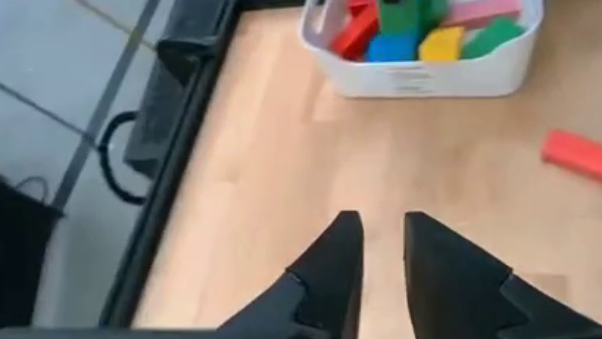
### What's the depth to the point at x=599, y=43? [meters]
~0.395 meters

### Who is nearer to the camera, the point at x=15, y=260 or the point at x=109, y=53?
The point at x=15, y=260

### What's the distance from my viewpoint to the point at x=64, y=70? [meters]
~2.125 meters

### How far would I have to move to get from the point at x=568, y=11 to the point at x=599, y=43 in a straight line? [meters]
~0.047 meters

